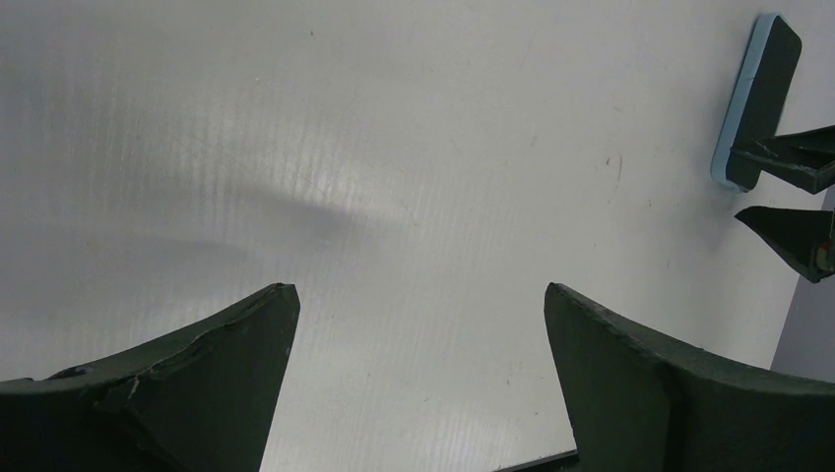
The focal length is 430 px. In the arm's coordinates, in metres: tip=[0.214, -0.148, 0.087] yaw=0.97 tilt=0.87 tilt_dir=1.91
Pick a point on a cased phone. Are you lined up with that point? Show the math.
Cased phone: at (756, 98)
Where the gripper would land if lowered vertically: (341, 254)
Error right in the image ≈ 0.393 m
Error up in the image ≈ 0.095 m
Image right, in the arm's axes = (cos(yaw), sin(yaw)) = (cos(0.97), sin(0.97)) = (0.565, 0.825)
Image up, in the arm's axes = (-sin(yaw), cos(yaw)) = (-0.825, 0.565)
Move = error right × image right + error up × image up = 0.393 × (0.565, 0.825) + 0.095 × (-0.825, 0.565) = (0.144, 0.378) m
Target = tip + move = (0.214, -0.148) + (0.144, 0.378) = (0.358, 0.230) m
Length of the move = √(0.144² + 0.378²) = 0.404 m
Lined up (within 0.02 m)? 0.404 ≥ 0.02, so no
